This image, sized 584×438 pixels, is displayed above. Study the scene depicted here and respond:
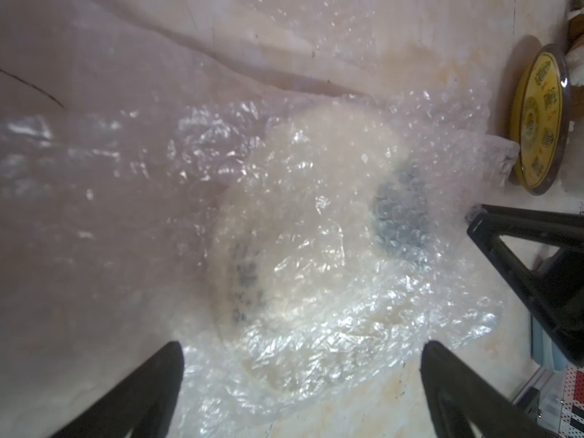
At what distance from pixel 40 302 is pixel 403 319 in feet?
0.698

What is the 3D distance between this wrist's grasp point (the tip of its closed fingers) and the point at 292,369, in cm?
6.4

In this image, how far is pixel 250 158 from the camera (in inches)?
4.92

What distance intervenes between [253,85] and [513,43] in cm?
30.2

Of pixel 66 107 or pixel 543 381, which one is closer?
pixel 66 107

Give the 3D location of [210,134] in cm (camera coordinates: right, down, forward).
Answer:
(-3.7, -3.6, 11.5)

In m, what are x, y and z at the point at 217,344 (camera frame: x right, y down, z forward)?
(-0.037, 0.060, 0.127)

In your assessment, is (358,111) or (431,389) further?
(358,111)

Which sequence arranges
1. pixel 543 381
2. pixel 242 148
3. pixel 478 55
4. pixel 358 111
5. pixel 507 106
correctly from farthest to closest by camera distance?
pixel 543 381
pixel 507 106
pixel 478 55
pixel 358 111
pixel 242 148

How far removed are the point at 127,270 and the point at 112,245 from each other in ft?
0.037

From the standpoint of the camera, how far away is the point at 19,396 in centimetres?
9.3

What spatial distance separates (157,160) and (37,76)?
0.139 ft

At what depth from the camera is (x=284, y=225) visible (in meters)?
0.137

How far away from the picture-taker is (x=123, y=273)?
0.104 metres

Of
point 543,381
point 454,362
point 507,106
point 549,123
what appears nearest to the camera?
point 454,362

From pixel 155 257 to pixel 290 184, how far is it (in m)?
0.073

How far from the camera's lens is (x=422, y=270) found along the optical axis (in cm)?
19.9

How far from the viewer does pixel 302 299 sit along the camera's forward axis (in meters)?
0.147

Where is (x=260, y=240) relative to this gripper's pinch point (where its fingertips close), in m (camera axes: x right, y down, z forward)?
(-0.020, -0.039, 0.036)

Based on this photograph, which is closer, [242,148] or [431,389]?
[431,389]

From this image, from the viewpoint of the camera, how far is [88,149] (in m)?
0.095

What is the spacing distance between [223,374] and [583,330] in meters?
0.185

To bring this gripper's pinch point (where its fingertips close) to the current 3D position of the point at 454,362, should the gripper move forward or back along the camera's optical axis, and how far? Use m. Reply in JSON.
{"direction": "back", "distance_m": 0.019}

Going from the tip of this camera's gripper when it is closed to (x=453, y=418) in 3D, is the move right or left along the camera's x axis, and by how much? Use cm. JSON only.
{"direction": "right", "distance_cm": 4.8}

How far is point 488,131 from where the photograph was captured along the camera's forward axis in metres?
0.238

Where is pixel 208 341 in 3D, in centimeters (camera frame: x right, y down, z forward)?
(-4.1, 5.7, 12.4)

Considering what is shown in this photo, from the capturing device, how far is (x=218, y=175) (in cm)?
11.8
